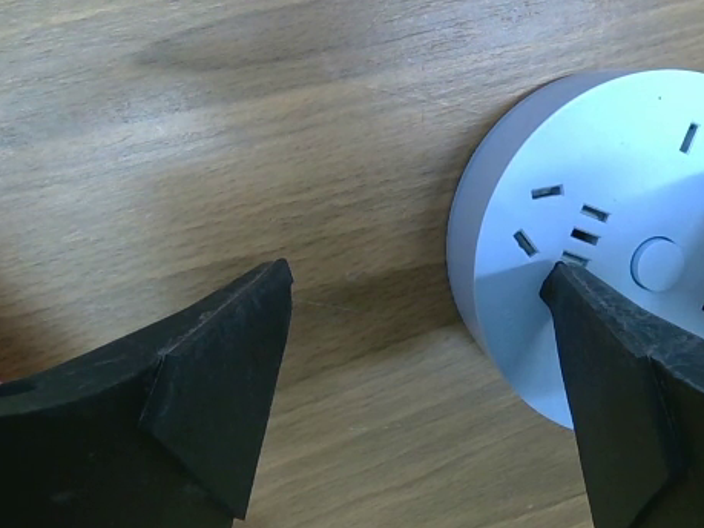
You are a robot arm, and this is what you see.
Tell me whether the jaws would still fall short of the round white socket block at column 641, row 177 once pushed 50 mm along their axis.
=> no
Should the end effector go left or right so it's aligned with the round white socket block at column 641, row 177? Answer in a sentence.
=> Relative to my fingers, the round white socket block at column 641, row 177 is on my right.
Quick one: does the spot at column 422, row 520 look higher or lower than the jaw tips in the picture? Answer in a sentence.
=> In the picture, the spot at column 422, row 520 appears lower than the jaw tips.
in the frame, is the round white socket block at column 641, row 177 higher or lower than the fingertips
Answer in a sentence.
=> In the frame, the round white socket block at column 641, row 177 appears higher than the fingertips.
